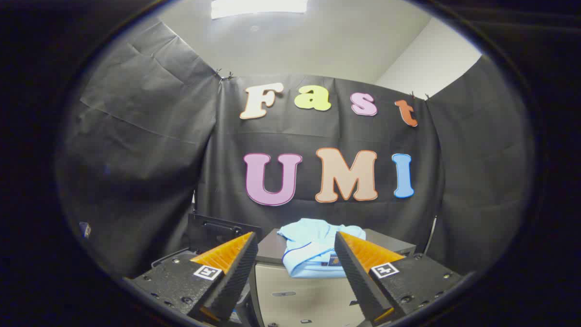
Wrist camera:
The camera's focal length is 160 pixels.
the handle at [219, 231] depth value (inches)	20.4
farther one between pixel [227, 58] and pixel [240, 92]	pixel [227, 58]
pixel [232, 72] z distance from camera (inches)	45.8
